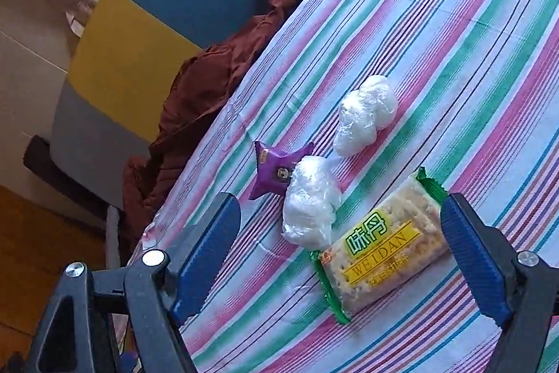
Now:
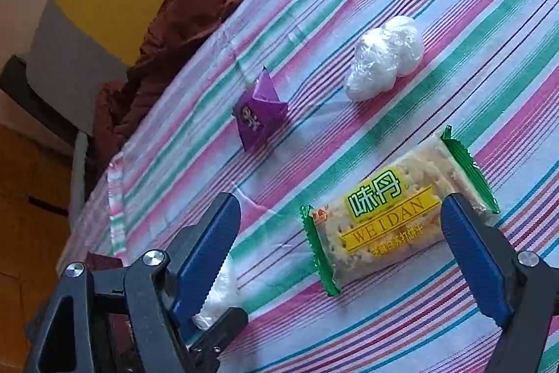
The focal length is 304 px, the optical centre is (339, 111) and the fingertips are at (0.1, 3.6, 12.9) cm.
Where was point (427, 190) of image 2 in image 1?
[407, 224]
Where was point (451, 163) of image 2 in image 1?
[426, 199]
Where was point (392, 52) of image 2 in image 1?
[367, 111]
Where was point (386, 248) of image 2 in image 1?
[380, 278]
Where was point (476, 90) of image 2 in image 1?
[447, 129]
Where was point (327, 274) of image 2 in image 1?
[337, 306]
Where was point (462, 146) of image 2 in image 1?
[436, 182]
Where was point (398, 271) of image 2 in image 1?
[397, 297]
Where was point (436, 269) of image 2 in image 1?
[429, 291]
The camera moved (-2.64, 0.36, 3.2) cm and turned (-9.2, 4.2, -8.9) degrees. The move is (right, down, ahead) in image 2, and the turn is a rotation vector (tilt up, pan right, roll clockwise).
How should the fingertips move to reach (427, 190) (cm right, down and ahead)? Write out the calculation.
Same point in image 1: (407, 224)
Lens distortion: small
Corrected for the turn = (407, 224) rotated by (9.2, -4.2, 8.9) degrees = (368, 177)
Disparity in x = 368 - 427 = -59 px
Pixels from centre = 368 - 339 = 29 px
Depth = (focal length · move right - pixels from centre · move ahead) / disparity = (304 · (-2.64) - 29 · 3.2) / (-59) = (-802.56 - 92.8) / (-59) = -895.36 / (-59) = 15.2 cm
Right of the camera ≈ 4.6 cm
Down from the camera ≈ 4.2 cm
Offset = (right, down, depth) - fingertips = (4.6, 4.2, 15.2) - (0.1, 3.6, 12.9) = (4.5, 0.6, 2.3) cm
Is that point where the fingertips would close? no
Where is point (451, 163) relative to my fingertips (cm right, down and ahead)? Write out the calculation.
Same point in image 1: (426, 199)
Lens distortion: small
Corrected for the turn = (426, 199) rotated by (9.2, -4.2, 8.9) degrees = (390, 157)
Disparity in x = 390 - 451 = -61 px
Pixels from centre = 390 - 339 = 51 px
Depth = (focal length · move right - pixels from centre · move ahead) / disparity = (304 · (-2.64) - 51 · 3.2) / (-61) = (-802.56 - 163.2) / (-61) = -965.76 / (-61) = 15.8 cm
Right of the camera ≈ 6.2 cm
Down from the camera ≈ 2.9 cm
Offset = (right, down, depth) - fingertips = (6.2, 2.9, 15.8) - (0.1, 3.6, 12.9) = (6.1, -0.7, 2.9) cm
Is that point where the fingertips would close? no
